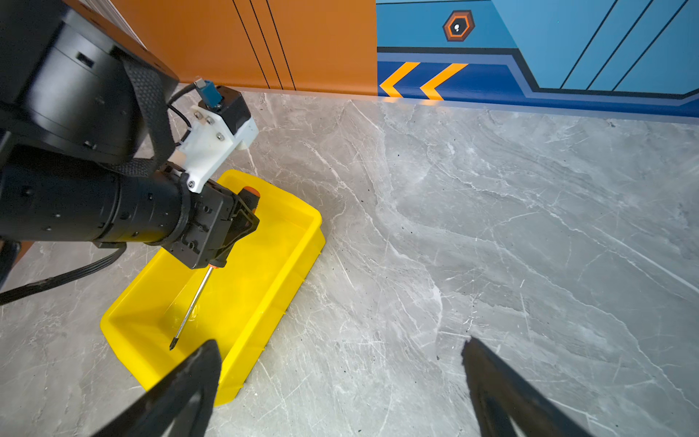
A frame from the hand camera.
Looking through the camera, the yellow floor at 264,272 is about 36 cm away.
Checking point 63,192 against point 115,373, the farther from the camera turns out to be point 115,373.
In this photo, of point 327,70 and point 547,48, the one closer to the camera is point 547,48.
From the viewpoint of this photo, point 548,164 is 38 cm away.
